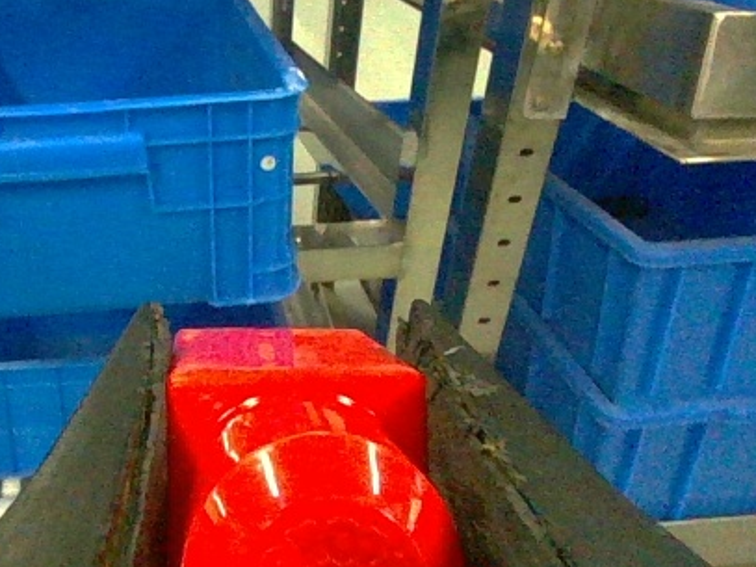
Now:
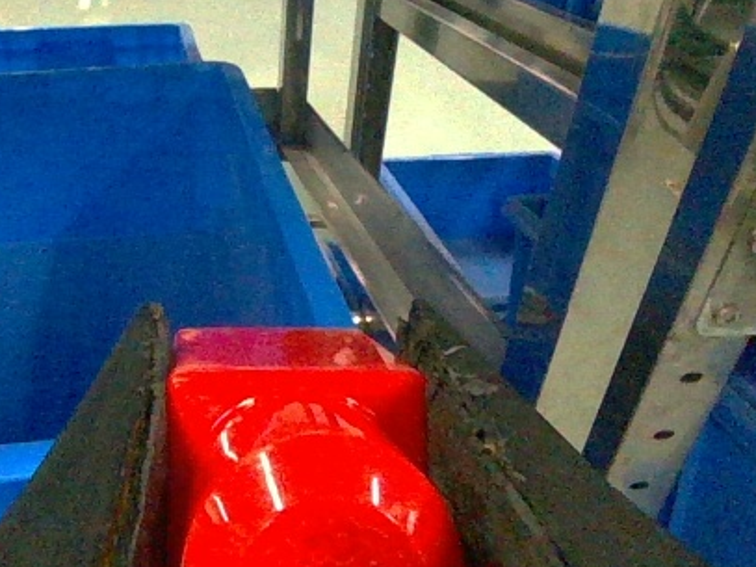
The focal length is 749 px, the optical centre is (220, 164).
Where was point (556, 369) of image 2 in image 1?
[428, 124]
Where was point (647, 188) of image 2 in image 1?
out of view
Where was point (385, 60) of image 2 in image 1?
[354, 5]
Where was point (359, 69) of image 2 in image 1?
[333, 11]
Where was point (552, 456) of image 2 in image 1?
on the gripper
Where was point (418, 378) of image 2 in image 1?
on the gripper
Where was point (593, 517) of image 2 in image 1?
on the gripper
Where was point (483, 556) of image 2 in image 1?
on the gripper
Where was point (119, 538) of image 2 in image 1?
on the gripper
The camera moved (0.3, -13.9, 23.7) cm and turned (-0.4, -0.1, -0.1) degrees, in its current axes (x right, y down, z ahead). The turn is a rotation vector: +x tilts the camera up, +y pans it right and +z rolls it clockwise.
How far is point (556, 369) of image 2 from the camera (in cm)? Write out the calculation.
Same point in image 1: (428, 124)
Lens distortion: small
Corrected for the turn = (428, 124) rotated by (0.4, 0.1, 0.1) degrees = (430, 119)
Disparity in y = 119 - 369 = -250 px
Pixels from centre = 119 - 164 = -45 px
Depth = (focal length × move down - pixels from centre × move ahead) / disparity = (749 × (-13.9) - (-45) × 23.7) / (-250) = (-10411.1 - (-1066.5)) / (-250) = -9344.6 / (-250) = 37.4 cm
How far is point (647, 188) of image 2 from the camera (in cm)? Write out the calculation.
Same point in image 1: out of view, so can't triangulate
Estimated depth ≈ 31.9 cm
